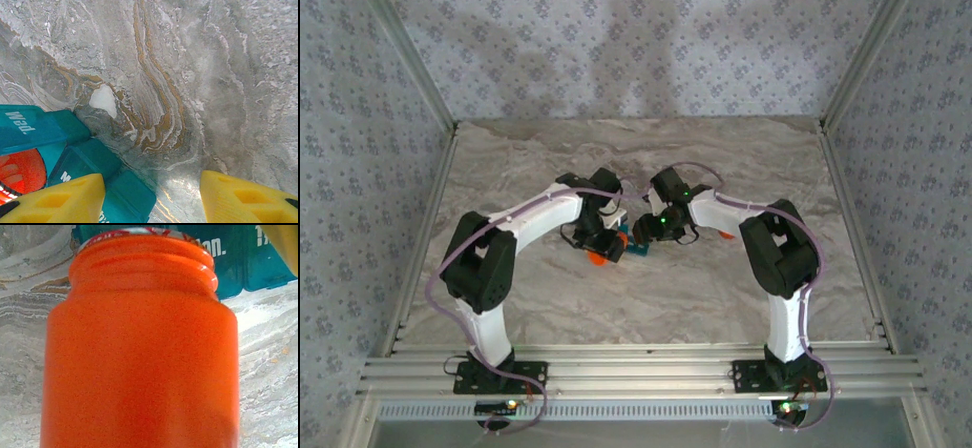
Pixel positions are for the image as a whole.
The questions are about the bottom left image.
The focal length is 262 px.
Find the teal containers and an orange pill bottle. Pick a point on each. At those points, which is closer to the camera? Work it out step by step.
Teal containers: pixel (251, 253), depth ~ 9.3 cm
Orange pill bottle: pixel (141, 399), depth ~ 5.5 cm
Comparison: 5.5 < 9.3
Closer to the camera: orange pill bottle
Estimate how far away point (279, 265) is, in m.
0.096
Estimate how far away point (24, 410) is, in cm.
13.0
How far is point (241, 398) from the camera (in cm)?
15.3
